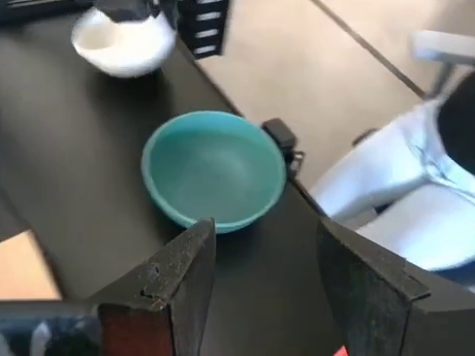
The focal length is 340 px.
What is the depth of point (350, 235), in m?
0.090
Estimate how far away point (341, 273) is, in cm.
8.6
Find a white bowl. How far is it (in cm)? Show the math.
Position in the image: (135, 50)
Edge pixels: (71, 39), (172, 48)
Apparent span = √((172 - 71)² + (48 - 39)²) = 101 px
True span ≈ 13.6 cm
Depth = focal length × true span / apparent span = 340 × 13.6 / 101 = 45.8 cm
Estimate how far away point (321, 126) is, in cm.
163.7
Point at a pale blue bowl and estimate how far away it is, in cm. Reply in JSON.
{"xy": [214, 168], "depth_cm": 41.9}
